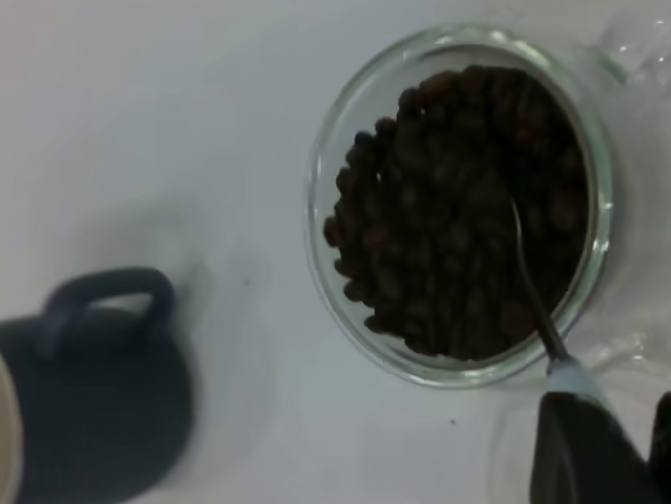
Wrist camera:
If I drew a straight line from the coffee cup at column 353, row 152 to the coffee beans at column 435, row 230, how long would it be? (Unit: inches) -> 1.2 inches
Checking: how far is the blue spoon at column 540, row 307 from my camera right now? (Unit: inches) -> 7.1 inches
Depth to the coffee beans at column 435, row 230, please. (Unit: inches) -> 8.0 inches
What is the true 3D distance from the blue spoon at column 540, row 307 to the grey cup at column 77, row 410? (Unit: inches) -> 8.4 inches
